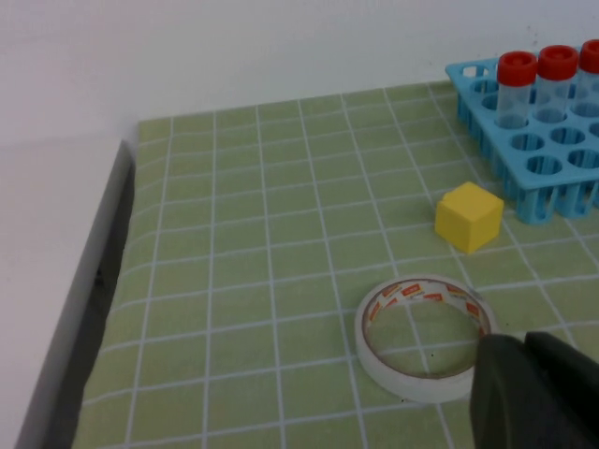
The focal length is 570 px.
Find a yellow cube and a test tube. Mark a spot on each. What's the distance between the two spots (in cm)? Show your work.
Yellow cube: pixel (469, 210), depth: about 45.1 cm
Test tube: pixel (517, 67), depth: about 46.1 cm
Difference in the image plane: about 12.2 cm
Depth difference = 46.1 - 45.1 = 1.0 cm
Straight-line distance = sqrt(difference in the image plane^2 + depth difference^2) = sqrt(12.2^2 + 1.0^2) = 12.2 cm
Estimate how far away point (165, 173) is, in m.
0.61
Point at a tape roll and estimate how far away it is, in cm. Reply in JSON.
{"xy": [433, 388], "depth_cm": 36.0}
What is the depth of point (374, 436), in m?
0.35
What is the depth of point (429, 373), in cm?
38.5
